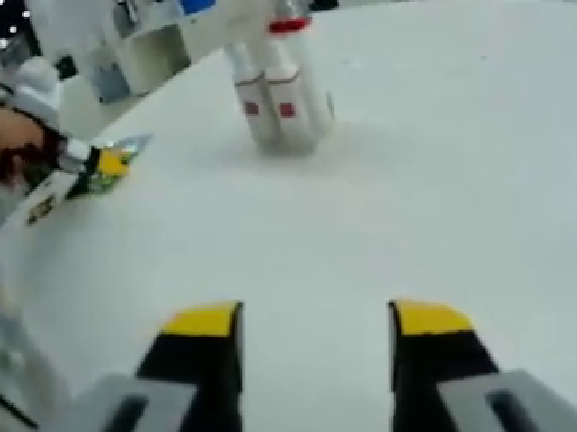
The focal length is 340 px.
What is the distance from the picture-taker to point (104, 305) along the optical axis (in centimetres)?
24.7

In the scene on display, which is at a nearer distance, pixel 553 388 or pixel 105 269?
pixel 553 388

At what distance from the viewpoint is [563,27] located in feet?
1.39

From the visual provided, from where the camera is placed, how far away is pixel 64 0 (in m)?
2.96

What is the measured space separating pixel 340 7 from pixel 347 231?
229.5 cm

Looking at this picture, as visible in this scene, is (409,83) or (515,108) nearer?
(515,108)

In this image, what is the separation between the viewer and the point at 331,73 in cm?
48.1

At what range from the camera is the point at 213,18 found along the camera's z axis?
2401mm

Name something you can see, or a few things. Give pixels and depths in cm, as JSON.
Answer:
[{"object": "round white table", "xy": [555, 175], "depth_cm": 20.7}, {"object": "sachet", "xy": [113, 162], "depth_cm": 39.8}]

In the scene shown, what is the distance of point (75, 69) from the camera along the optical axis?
3562 millimetres

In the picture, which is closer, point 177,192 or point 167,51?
point 177,192

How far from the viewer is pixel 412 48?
0.48 metres

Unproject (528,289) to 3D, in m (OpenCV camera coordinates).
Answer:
(0.140, 0.052, 0.158)

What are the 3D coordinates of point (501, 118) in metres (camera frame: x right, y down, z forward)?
(0.219, -0.093, 0.281)

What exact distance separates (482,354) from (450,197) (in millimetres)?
182

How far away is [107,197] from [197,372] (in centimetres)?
37.9

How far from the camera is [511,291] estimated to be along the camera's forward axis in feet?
0.53

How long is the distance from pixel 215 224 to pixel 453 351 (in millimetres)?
239
